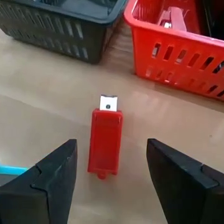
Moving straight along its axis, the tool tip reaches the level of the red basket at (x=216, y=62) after 0.5 inches.
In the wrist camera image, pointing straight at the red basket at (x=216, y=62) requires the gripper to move up.
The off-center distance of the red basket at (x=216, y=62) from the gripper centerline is 2.1 inches right.
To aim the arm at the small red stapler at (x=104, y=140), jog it 0.2 inches left and 0.1 inches up.
